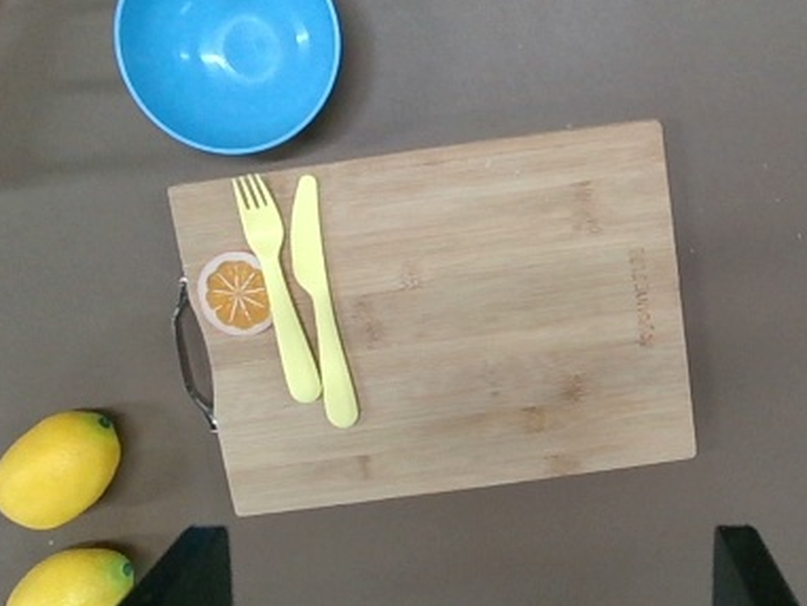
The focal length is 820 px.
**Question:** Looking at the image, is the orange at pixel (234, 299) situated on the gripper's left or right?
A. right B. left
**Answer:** B. left

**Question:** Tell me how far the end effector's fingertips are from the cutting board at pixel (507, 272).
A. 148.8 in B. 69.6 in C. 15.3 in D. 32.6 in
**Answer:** C. 15.3 in

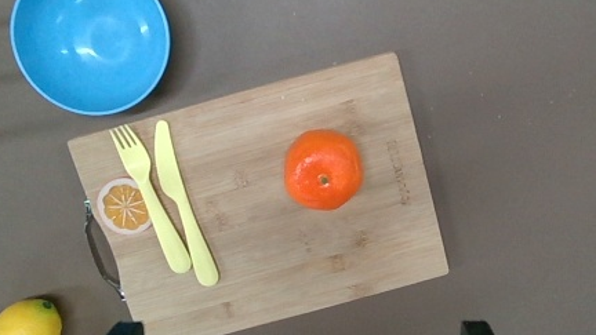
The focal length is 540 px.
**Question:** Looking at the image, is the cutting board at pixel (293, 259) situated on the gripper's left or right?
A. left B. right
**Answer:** A. left

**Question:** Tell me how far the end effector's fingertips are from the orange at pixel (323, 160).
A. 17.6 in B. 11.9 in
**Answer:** B. 11.9 in

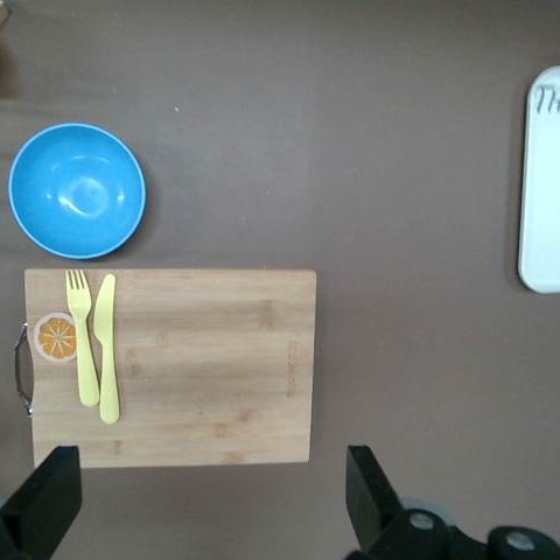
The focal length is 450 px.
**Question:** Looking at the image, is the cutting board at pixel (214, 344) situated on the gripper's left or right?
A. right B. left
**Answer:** B. left

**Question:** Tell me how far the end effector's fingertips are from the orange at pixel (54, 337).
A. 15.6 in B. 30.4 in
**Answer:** A. 15.6 in

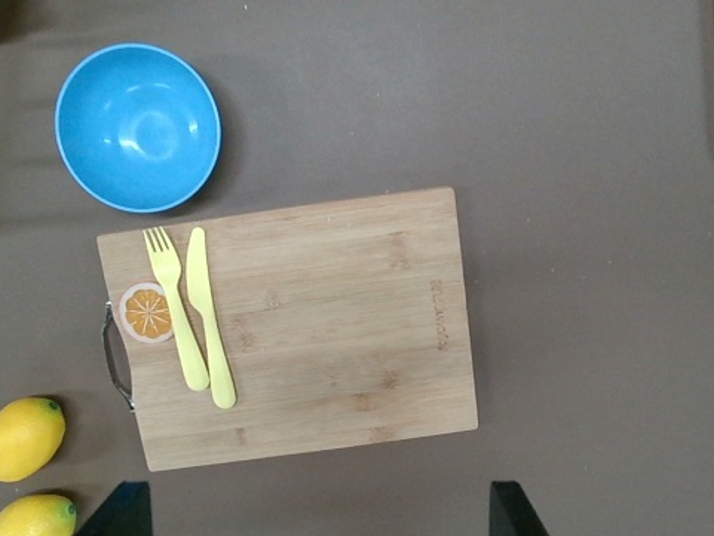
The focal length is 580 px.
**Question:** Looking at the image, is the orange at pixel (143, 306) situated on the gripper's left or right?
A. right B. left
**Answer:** B. left

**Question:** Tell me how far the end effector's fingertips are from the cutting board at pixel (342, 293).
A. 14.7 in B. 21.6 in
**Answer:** A. 14.7 in

